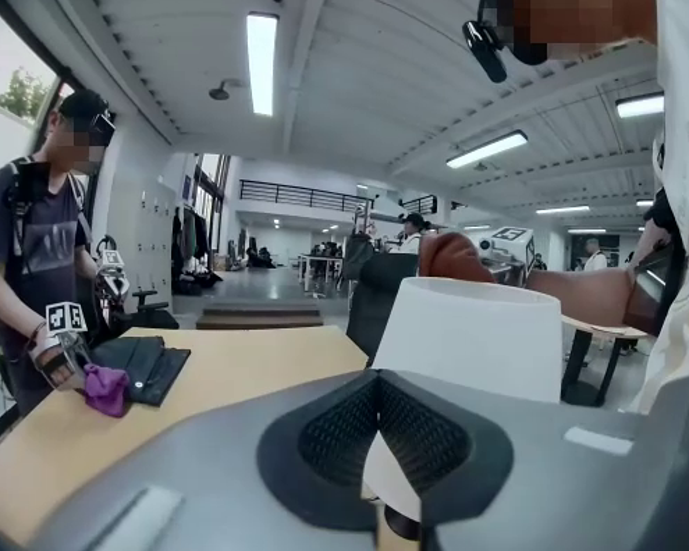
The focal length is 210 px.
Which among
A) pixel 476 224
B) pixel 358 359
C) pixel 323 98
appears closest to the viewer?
pixel 358 359

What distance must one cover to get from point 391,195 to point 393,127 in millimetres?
2282

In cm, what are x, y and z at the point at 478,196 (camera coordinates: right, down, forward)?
(280.9, -168.5, 373.8)

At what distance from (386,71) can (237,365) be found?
242.9 cm

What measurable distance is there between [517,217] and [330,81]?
425.5 centimetres

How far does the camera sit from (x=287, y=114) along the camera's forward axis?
80.61 inches

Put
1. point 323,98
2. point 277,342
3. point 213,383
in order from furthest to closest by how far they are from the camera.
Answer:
point 323,98
point 277,342
point 213,383

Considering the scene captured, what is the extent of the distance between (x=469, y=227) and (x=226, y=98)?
451.6 centimetres

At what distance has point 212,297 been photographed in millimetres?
3298

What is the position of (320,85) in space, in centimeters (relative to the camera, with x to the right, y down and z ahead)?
(-31.0, -195.9, 172.8)

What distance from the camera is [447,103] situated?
5.540 feet

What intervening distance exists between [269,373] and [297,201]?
15.079ft

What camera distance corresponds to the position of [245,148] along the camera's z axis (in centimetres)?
294.5

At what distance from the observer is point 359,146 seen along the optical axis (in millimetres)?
2985

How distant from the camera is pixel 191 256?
3203 mm

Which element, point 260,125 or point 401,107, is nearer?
point 401,107

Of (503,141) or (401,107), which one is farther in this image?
(401,107)

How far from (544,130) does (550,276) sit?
293.5 centimetres

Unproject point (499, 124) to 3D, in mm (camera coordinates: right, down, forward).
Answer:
(1784, -1816, 1739)

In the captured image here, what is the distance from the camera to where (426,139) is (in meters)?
2.492

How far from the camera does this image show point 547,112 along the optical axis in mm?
1226

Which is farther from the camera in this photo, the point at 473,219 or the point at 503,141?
the point at 473,219

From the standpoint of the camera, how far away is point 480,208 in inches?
144.02
